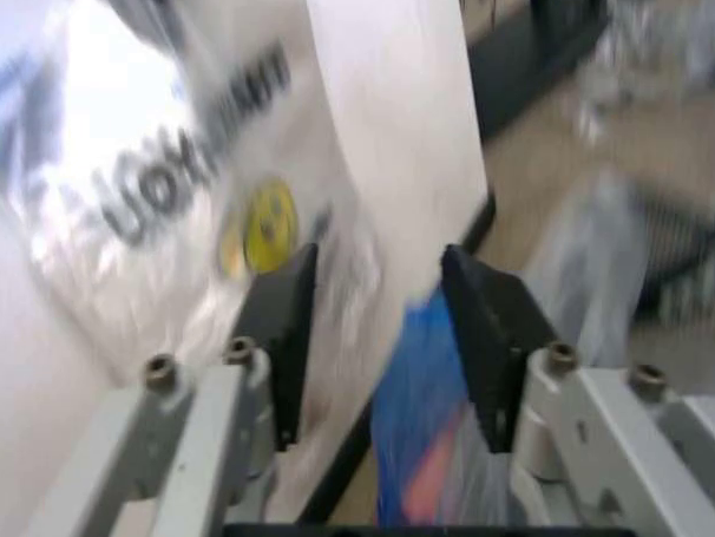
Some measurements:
**Question:** Figure out whether the spot at pixel (x=297, y=488) or the spot at pixel (x=78, y=119) is nearer the camera. Tell me briefly.
**Answer:** Looks like the spot at pixel (x=78, y=119).

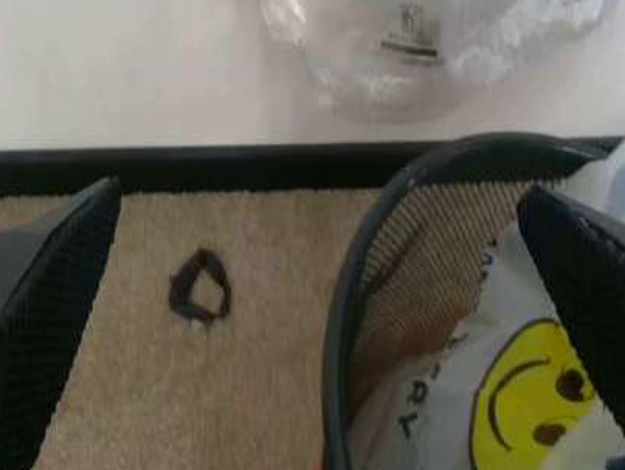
**Question:** Figure out whether the spot at pixel (x=22, y=338) or the spot at pixel (x=126, y=433) is nearer the camera. Tell me briefly.
**Answer:** Looks like the spot at pixel (x=22, y=338).

